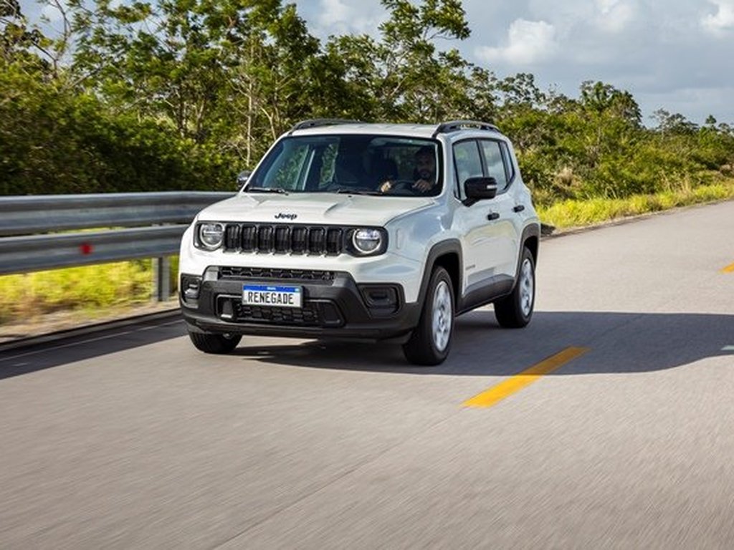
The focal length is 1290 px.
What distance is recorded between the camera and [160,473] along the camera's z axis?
5.70 metres

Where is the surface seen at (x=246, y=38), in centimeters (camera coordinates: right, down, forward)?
(-267, -524, 2859)

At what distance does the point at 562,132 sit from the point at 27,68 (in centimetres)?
3043

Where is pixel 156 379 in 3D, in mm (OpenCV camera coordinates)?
(-1328, 658, 8164)

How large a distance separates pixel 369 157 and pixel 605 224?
1750cm

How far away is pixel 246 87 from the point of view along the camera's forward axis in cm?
2886

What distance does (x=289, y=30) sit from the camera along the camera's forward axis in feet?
92.6

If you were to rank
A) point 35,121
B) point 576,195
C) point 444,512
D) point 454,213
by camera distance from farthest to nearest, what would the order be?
point 576,195, point 35,121, point 454,213, point 444,512

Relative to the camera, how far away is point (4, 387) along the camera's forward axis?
783cm

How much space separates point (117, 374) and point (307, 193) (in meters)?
1.95

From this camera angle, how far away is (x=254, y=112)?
28.5 metres

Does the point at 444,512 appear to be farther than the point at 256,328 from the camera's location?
No

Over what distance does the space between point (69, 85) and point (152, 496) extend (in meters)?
18.9

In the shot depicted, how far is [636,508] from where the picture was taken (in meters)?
5.23

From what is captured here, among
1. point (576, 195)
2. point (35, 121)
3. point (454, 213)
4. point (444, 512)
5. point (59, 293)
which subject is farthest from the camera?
point (576, 195)

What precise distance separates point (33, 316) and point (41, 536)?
6.57 m

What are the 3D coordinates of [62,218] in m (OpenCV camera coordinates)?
(-2.51, -0.47, 10.69)

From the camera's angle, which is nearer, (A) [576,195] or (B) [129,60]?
(B) [129,60]

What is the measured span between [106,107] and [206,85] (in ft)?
22.8

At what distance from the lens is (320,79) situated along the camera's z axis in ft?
94.5

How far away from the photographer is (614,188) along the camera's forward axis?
135 feet

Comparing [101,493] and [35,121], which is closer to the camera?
[101,493]

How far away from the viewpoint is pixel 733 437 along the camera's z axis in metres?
6.66
